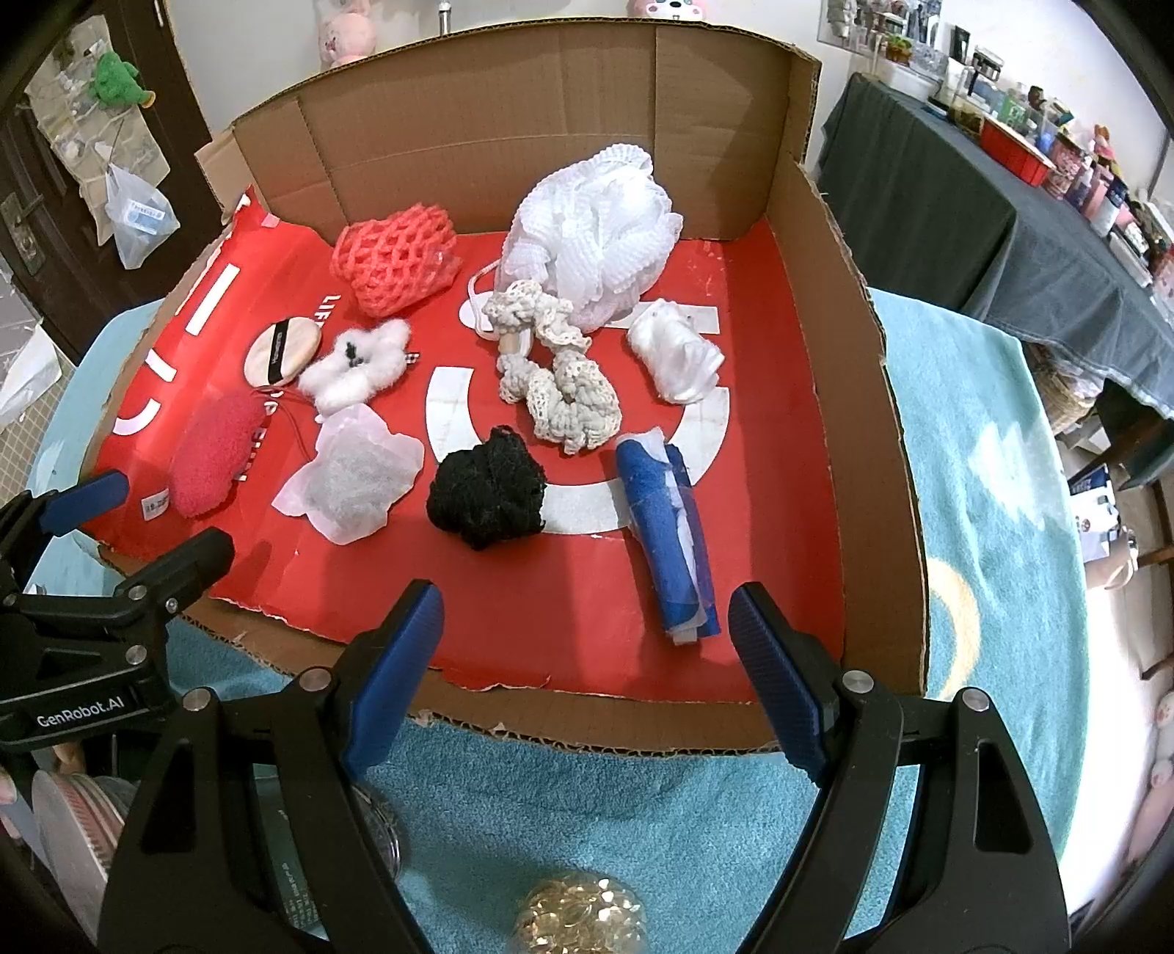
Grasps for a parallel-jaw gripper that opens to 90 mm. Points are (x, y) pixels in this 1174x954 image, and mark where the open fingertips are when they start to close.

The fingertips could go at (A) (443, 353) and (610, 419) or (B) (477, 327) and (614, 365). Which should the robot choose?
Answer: B

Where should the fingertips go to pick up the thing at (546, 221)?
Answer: [[516, 202], [684, 241]]

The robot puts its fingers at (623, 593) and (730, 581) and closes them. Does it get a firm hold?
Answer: Yes

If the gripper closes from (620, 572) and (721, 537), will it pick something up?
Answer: Yes

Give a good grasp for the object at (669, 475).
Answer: [[607, 557], [728, 528]]

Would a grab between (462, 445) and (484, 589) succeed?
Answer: Yes

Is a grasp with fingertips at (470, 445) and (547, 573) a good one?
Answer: Yes

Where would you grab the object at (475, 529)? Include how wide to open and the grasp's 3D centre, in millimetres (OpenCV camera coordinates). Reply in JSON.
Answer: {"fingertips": [[490, 586], [491, 423]], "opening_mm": 68, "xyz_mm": [-35, 12, 169]}

